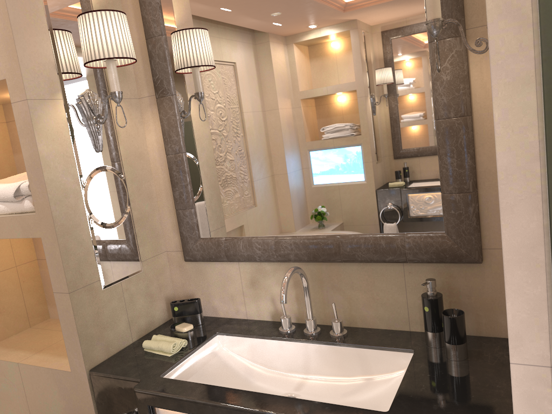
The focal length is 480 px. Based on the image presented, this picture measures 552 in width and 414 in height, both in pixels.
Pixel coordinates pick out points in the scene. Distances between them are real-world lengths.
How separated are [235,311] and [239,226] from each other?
14.3 inches

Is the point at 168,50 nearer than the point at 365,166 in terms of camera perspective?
No

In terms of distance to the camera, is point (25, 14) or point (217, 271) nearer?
point (25, 14)

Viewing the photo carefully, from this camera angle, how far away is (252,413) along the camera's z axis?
1275mm

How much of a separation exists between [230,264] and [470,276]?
881mm

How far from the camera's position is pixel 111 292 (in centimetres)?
176

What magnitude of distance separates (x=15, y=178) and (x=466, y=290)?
5.51 feet

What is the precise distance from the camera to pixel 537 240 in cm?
70

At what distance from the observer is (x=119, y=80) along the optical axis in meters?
1.84

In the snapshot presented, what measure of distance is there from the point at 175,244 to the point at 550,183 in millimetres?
2208

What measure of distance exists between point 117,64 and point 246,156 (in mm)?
561

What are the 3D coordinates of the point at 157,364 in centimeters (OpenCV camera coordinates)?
(-40, 53, 161)

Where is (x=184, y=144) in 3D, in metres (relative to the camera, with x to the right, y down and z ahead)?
(-0.35, -0.24, 1.85)

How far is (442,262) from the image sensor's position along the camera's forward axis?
148 cm

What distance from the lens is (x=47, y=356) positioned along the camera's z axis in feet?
6.05

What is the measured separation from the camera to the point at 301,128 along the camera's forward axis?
1612mm

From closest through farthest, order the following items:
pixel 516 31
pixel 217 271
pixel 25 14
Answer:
pixel 516 31, pixel 25 14, pixel 217 271

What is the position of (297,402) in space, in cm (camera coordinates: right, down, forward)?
(6, 52, 127)

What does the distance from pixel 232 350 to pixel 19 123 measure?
107cm

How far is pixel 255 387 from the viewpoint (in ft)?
5.29

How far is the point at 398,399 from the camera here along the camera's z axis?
1.22 m

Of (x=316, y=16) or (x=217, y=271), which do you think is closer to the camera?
(x=316, y=16)

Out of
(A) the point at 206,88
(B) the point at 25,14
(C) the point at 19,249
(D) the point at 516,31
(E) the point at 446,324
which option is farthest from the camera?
(C) the point at 19,249
